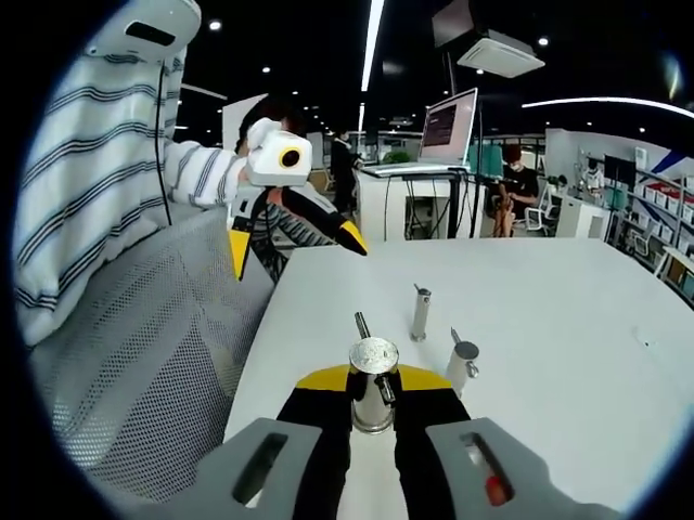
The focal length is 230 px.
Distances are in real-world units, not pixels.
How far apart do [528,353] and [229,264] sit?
1.334 feet

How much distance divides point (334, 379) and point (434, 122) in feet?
2.80

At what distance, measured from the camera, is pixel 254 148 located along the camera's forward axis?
0.23m

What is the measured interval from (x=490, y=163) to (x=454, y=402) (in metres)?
1.85

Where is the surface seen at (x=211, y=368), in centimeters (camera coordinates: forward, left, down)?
(19.5, 16.5, 11.4)

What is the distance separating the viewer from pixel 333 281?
374mm

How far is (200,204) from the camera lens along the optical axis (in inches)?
10.43

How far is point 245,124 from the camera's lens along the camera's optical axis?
1.913 ft

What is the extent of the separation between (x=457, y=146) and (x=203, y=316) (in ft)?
2.21

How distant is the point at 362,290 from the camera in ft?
1.13

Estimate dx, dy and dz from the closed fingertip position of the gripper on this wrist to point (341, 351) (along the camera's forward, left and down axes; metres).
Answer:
(0.110, 0.026, 0.032)

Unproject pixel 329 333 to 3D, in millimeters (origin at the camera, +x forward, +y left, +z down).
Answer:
(262, 39, 81)

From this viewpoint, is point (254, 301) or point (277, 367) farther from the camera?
point (254, 301)

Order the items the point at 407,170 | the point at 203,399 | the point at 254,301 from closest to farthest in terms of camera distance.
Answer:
the point at 203,399, the point at 254,301, the point at 407,170

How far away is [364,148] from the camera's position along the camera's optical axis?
4.53 meters

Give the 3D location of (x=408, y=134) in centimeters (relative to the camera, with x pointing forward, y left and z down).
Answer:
(456.6, -105.9, -297.5)

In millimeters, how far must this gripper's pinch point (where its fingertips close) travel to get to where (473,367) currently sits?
75

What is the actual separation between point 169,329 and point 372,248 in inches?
15.96

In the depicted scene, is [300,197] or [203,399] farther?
[300,197]

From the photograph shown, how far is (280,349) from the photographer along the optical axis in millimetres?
237

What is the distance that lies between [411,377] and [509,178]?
2.01 meters

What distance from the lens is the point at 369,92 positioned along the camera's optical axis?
374.4 cm

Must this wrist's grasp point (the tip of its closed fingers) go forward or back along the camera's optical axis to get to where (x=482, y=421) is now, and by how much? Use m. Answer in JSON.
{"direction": "back", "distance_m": 0.072}

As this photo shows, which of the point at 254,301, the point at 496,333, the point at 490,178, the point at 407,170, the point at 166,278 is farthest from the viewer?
the point at 490,178

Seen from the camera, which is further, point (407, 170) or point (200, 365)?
point (407, 170)

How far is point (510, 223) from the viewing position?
5.756 ft

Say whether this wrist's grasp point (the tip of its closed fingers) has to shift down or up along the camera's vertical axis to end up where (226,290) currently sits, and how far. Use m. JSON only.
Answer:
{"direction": "up", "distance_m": 0.027}
